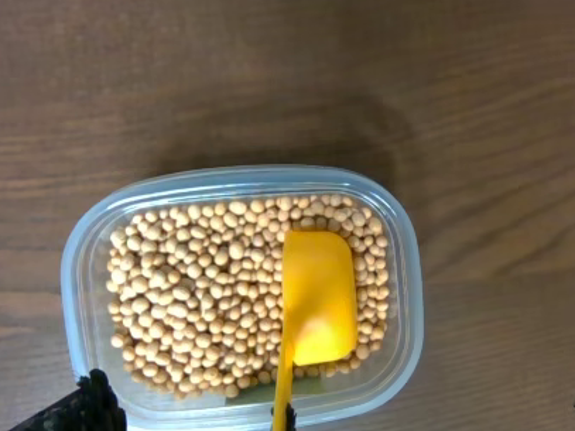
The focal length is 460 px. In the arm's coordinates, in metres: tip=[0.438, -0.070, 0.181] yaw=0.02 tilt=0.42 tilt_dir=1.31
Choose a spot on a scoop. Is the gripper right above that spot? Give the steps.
Scoop: pixel (317, 263)
Going straight down, the gripper lands at: (302, 309)
Error right in the image ≈ 0.006 m
Error up in the image ≈ 0.021 m
Image right, in the arm's axes = (cos(yaw), sin(yaw)) = (cos(0.02), sin(0.02)) = (1.000, 0.020)
Image up, in the arm's axes = (-sin(yaw), cos(yaw)) = (-0.020, 1.000)
Move = error right * image right + error up * image up = 0.006 * (1.000, 0.020) + 0.021 * (-0.020, 1.000) = (0.006, 0.021) m
Goal = tip + move = (0.438, -0.070) + (0.006, 0.021) = (0.444, -0.049) m
Distance to move = sqrt(0.006^2 + 0.021^2) = 0.022 m
Lined up (within 0.02 m)? 0.022 >= 0.02, so no
